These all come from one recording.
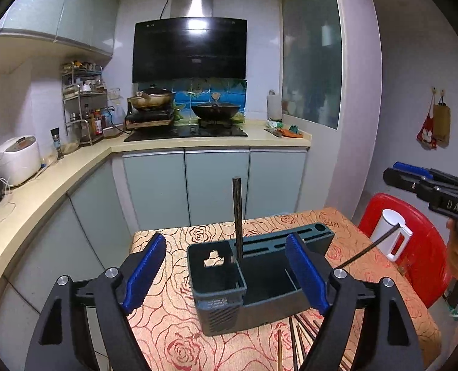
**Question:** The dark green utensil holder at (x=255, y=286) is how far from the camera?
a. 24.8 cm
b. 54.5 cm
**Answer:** a

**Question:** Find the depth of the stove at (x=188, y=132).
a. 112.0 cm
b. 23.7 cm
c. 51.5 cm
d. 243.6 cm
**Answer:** a

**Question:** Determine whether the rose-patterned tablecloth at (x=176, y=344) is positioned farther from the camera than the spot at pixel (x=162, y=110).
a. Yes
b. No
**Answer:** b

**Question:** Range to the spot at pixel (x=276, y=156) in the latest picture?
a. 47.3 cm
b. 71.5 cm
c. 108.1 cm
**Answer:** c

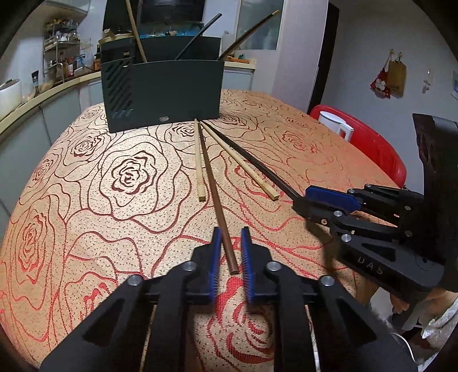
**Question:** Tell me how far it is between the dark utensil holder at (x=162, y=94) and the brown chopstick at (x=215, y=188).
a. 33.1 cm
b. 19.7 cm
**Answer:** b

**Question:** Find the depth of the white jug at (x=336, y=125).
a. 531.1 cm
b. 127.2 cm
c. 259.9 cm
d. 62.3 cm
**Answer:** d

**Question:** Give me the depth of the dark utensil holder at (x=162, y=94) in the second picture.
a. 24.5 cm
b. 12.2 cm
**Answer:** a

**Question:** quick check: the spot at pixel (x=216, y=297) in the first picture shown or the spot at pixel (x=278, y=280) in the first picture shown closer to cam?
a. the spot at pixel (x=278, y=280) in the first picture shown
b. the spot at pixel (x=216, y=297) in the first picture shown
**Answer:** b

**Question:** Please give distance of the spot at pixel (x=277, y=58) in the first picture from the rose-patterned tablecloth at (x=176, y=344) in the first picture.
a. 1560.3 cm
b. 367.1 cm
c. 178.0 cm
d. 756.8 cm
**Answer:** c

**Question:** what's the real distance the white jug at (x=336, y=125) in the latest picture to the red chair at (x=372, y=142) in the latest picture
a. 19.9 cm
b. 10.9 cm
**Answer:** a

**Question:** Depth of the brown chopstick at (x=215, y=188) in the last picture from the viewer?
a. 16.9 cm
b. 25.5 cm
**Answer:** a

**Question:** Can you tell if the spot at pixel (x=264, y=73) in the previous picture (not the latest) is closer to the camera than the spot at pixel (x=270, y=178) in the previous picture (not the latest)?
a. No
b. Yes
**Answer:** a

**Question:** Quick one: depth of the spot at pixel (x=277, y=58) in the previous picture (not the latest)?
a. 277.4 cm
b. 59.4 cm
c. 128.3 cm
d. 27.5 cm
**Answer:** c

